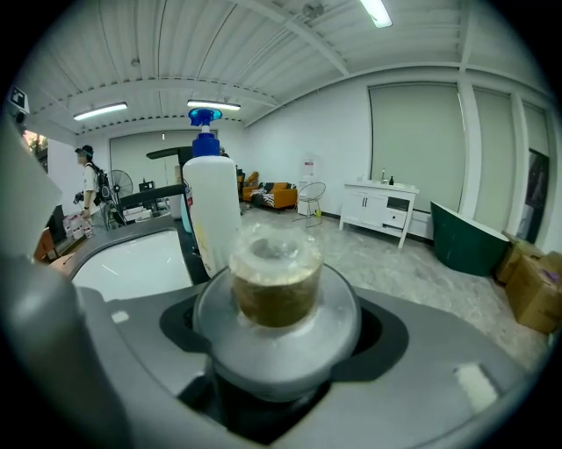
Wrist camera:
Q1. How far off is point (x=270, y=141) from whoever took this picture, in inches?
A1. 140.7 in.

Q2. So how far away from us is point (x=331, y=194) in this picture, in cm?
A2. 260.5 cm.

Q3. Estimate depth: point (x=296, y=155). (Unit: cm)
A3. 303.3 cm.

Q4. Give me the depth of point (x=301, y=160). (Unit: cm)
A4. 295.5 cm.

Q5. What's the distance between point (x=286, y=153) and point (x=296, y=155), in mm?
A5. 341 mm.

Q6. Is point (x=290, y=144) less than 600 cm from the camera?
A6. Yes.

